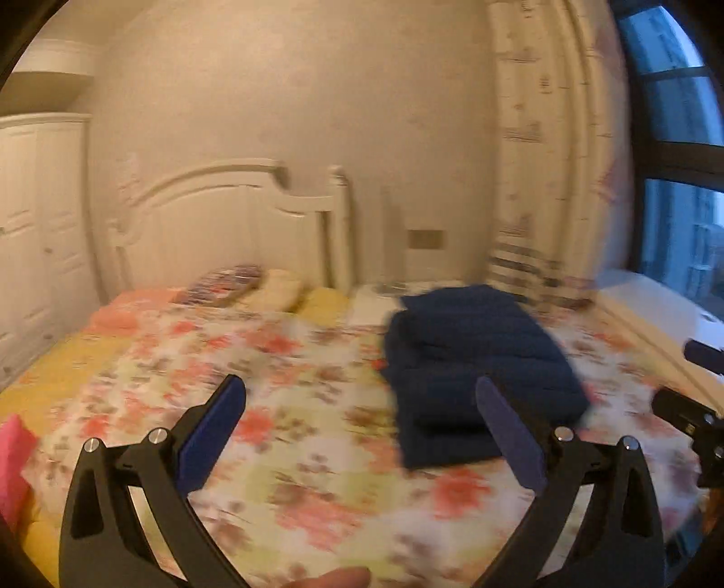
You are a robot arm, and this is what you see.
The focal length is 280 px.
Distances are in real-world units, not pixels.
* **pixel [145, 224] → pixel [231, 270] length:** 27.1 inches
* **pixel [209, 189] observed depth:** 43.2 inches
* **pixel [145, 224] distance to camera:** 45.3 inches
* **farthest of pixel [415, 305] and pixel [231, 270]:** Pixel [231, 270]
* **pixel [493, 324] range from camera:** 14.2 inches
* **pixel [380, 349] depth value:** 20.9 inches
* **depth of pixel [343, 312]:** 41.1 inches
